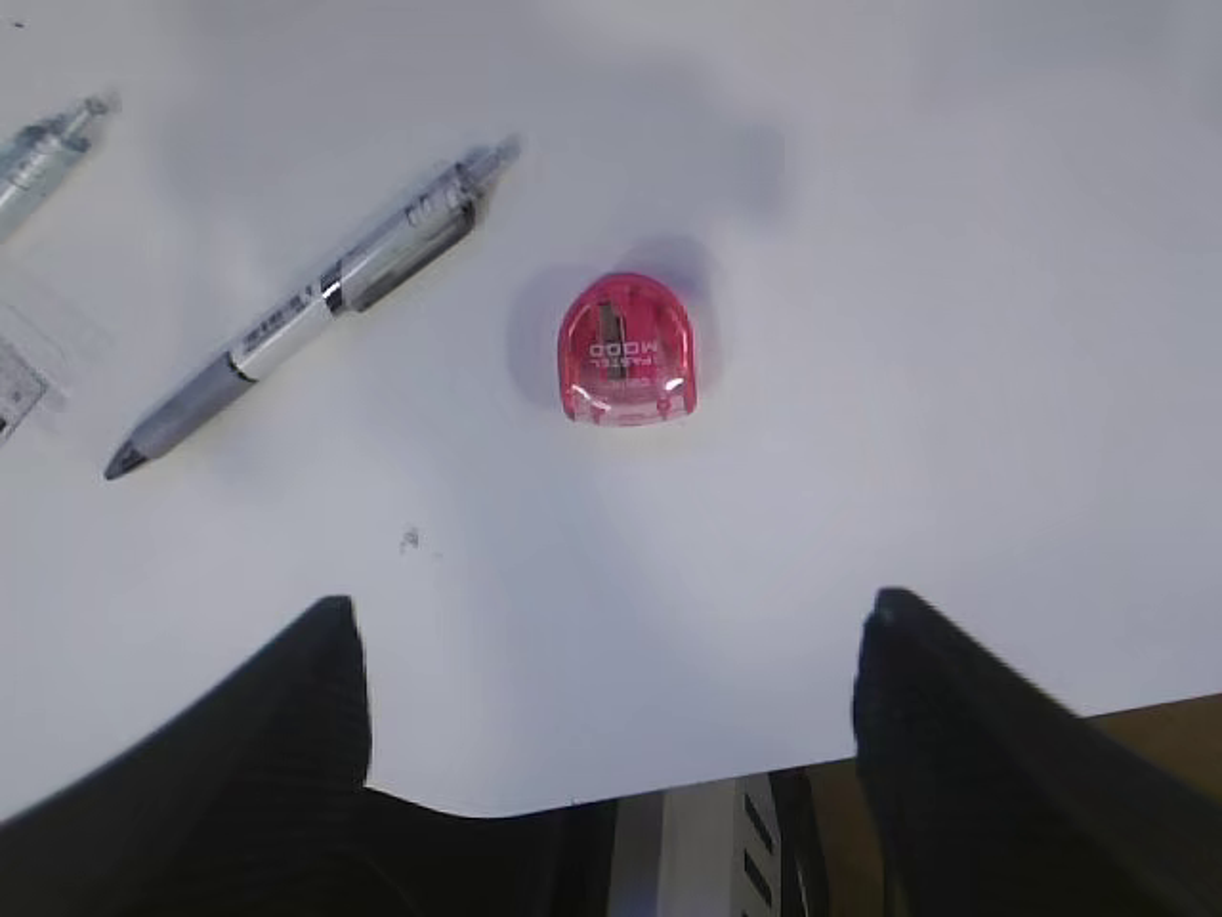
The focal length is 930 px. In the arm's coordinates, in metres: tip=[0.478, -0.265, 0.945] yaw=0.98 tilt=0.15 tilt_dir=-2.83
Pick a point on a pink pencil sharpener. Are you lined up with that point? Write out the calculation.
Pink pencil sharpener: at (625, 352)
Spot straight below the gripper: (655, 358)
Offset right in the image ~ -0.008 m
Offset up in the image ~ 0.001 m
Image right, in the arm's axes = (cos(yaw), sin(yaw)) = (cos(0.98), sin(0.98)) = (0.557, 0.830)
Image up, in the arm's axes = (-sin(yaw), cos(yaw)) = (-0.830, 0.557)
Move = offset right * image right + offset up * image up = -0.008 * (0.557, 0.830) + 0.001 * (-0.830, 0.557) = (-0.005, -0.006) m
Goal = tip + move = (0.478, -0.265) + (-0.005, -0.006) = (0.473, -0.271) m
Distance to move = sqrt((-0.005)**2 + (-0.006)**2) = 0.008 m
Lined up (within 0.02 m)? 0.008 < 0.02, so yes
